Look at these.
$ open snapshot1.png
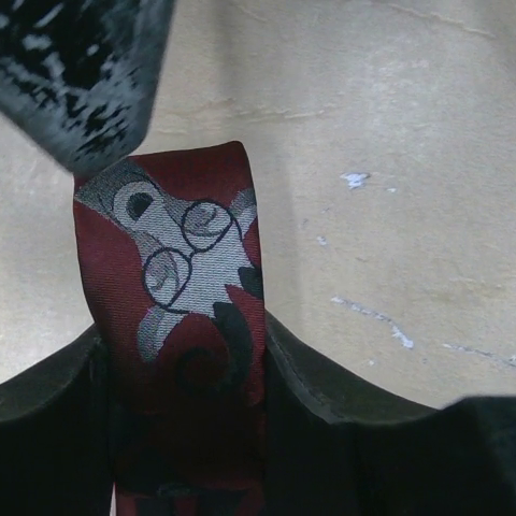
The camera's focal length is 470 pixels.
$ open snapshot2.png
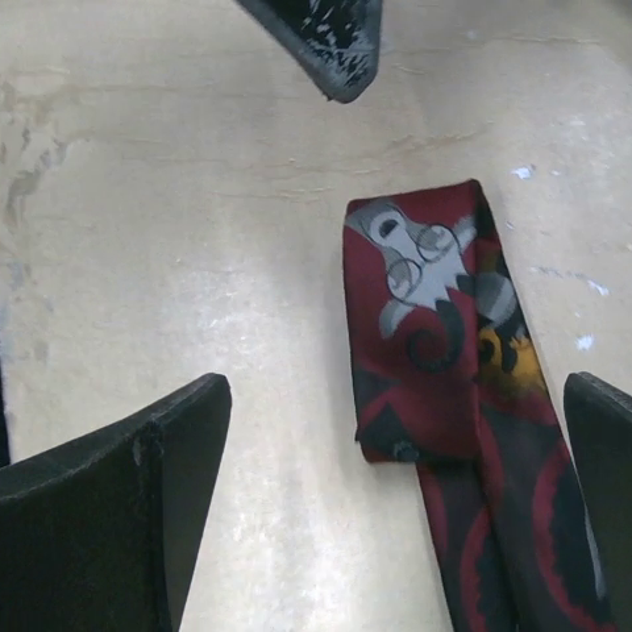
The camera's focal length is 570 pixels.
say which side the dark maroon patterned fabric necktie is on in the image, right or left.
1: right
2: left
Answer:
1: right
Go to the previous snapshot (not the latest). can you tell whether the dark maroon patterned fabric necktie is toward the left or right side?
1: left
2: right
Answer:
1: left
